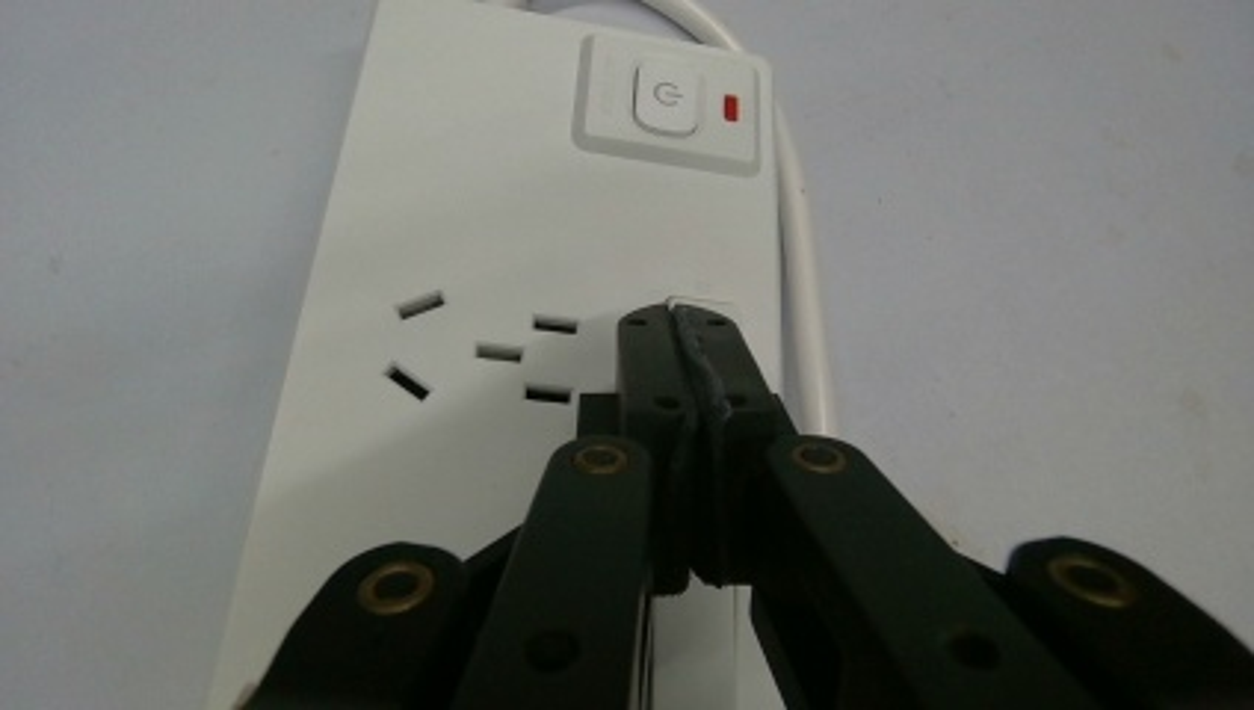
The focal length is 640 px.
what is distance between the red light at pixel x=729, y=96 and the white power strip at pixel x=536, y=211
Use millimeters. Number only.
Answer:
49
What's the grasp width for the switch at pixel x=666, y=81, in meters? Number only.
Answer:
0.013
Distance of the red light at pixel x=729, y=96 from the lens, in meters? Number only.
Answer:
0.133
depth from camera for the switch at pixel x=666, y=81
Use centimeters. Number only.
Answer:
13.1
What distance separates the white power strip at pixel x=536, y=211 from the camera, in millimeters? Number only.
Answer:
120
